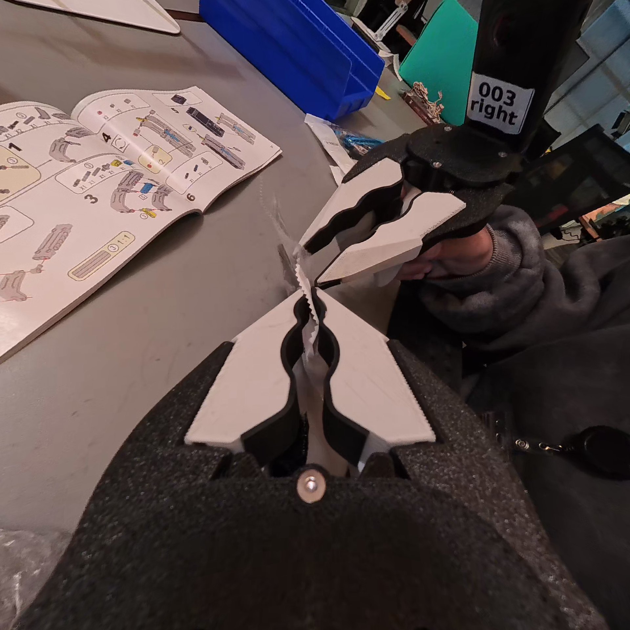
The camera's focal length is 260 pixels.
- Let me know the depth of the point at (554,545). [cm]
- Around 17.2 cm.
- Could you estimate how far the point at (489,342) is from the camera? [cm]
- Around 30.6 cm.
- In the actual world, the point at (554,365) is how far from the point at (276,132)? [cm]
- Around 44.6 cm.
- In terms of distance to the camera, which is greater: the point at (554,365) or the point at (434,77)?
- The point at (434,77).
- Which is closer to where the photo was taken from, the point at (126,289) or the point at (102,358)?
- The point at (102,358).
